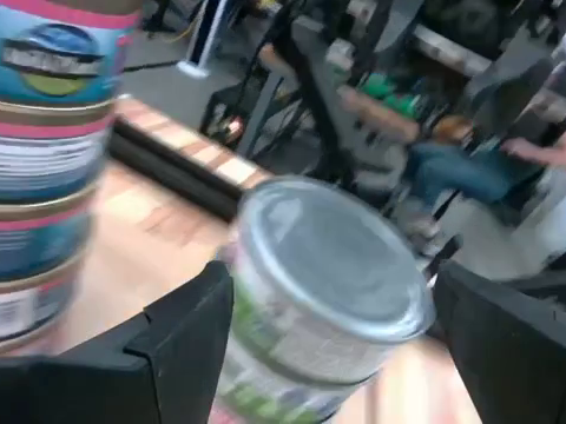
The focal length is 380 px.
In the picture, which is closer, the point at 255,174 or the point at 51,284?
the point at 51,284

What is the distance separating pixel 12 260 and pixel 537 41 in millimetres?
317

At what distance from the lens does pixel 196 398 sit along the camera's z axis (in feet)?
0.26

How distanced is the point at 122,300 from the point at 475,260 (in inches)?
120.17

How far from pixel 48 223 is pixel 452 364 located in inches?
18.59

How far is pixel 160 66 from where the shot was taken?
11.163ft

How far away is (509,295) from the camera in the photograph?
0.08m

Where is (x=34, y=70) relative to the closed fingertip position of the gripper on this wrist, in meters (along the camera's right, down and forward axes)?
(-0.089, -0.063, 0.008)

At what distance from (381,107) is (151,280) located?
1.58 metres

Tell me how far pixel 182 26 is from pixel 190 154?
12.627 ft

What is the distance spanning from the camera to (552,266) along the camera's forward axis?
3154 mm

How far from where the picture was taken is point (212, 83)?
3.61 metres

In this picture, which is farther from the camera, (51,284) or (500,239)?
(500,239)

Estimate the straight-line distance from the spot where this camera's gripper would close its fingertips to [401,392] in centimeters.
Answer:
34.3

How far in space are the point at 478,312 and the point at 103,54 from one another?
13.5 centimetres

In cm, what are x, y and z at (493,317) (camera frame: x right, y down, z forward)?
(4.3, 2.1, 7.5)

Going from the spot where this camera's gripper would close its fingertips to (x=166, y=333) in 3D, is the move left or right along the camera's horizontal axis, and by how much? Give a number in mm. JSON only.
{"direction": "left", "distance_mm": 34}

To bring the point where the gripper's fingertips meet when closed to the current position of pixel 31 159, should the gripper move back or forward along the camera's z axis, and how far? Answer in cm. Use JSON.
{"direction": "forward", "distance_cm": 2.5}

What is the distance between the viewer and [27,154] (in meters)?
0.13

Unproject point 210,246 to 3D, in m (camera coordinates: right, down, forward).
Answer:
(-0.083, 0.040, 0.443)

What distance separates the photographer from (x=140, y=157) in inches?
19.87

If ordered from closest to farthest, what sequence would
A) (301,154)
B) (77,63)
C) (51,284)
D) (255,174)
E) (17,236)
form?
(77,63), (17,236), (51,284), (255,174), (301,154)

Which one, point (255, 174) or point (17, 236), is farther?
point (255, 174)

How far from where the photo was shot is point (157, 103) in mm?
2719

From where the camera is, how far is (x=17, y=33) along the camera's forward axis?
11.0cm

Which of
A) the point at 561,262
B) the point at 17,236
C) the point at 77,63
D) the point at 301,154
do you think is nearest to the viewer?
the point at 77,63

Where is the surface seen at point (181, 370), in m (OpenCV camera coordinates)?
(-0.019, 0.029, 0.070)
